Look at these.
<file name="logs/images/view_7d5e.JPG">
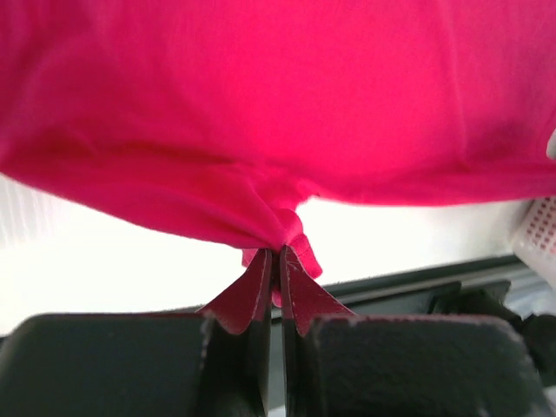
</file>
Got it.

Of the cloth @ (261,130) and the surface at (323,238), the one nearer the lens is the cloth @ (261,130).
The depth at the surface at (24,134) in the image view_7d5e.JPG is 19.0 centimetres.
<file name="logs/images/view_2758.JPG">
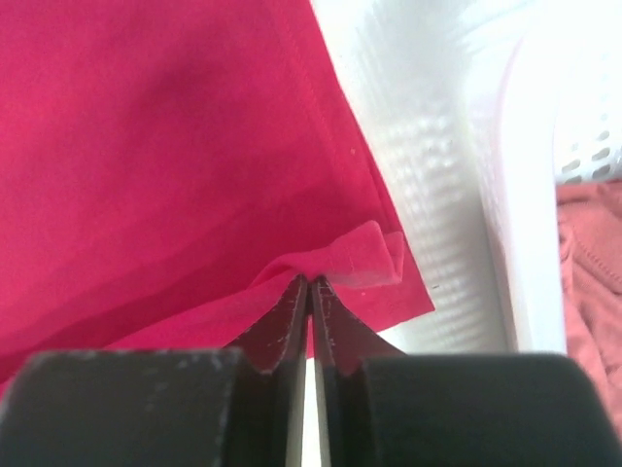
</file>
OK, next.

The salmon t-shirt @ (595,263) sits 19.3 centimetres from the camera.
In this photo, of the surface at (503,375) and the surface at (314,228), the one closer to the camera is the surface at (503,375).
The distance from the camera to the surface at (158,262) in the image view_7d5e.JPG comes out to 26.0 centimetres.
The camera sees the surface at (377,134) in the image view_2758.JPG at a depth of 18.4 centimetres.
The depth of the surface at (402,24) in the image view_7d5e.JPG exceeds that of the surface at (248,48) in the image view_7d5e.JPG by 4.7 centimetres.
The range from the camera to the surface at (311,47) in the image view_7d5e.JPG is 24.8 centimetres.
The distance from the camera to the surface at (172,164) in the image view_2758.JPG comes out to 18.0 centimetres.
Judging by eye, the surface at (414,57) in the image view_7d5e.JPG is 29.4 centimetres from the camera.
